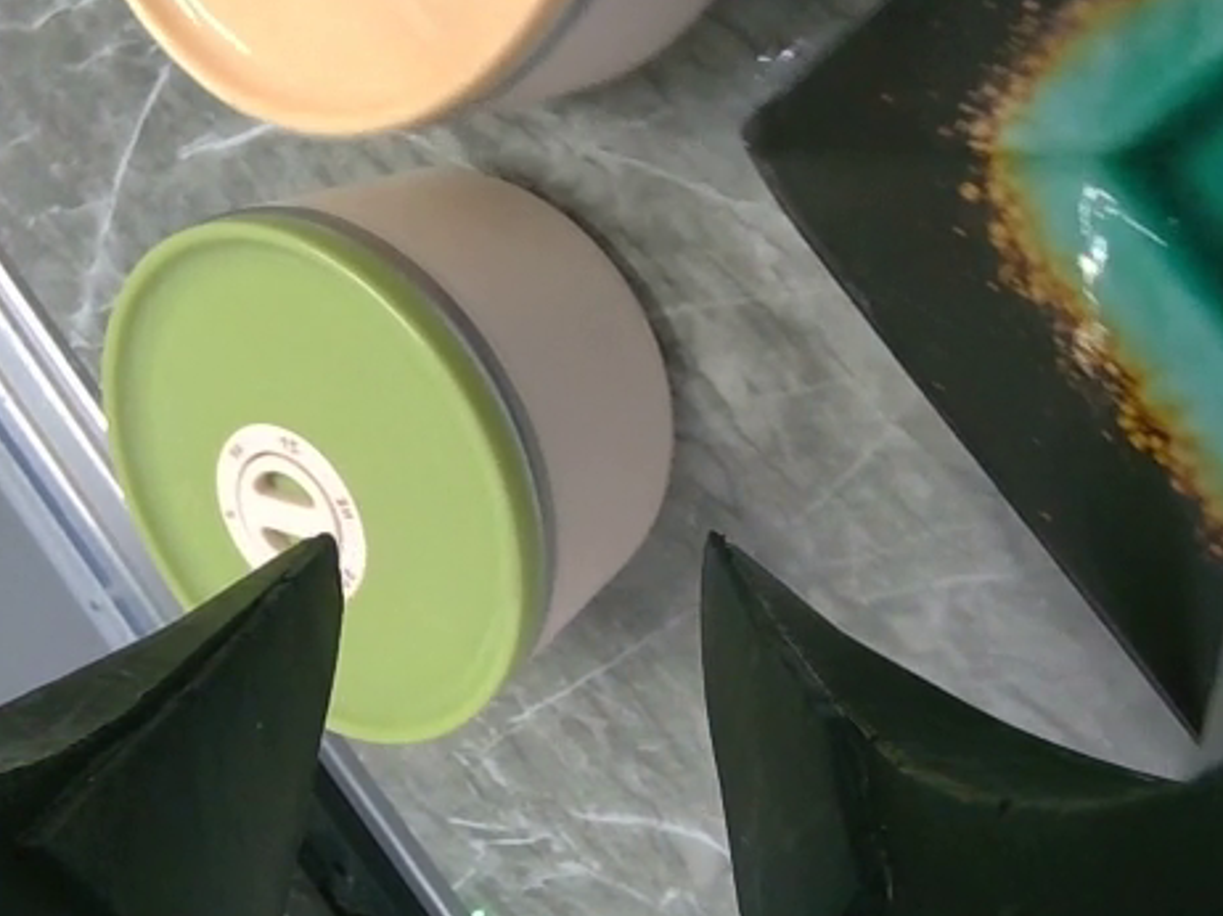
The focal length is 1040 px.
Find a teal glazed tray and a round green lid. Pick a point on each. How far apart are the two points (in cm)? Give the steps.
Teal glazed tray: pixel (1046, 157), depth ≈ 16.7 cm
Round green lid: pixel (295, 390), depth ≈ 20.3 cm
Difference across the image ≈ 13.5 cm
Depth difference = 20.3 - 16.7 = 3.6 cm
Distance = sqrt(difference across the image^2 + depth difference^2) = sqrt(13.5^2 + 3.6^2) = 14.0 cm
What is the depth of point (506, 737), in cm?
31.7
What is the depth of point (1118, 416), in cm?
17.2
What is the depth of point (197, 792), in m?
0.092
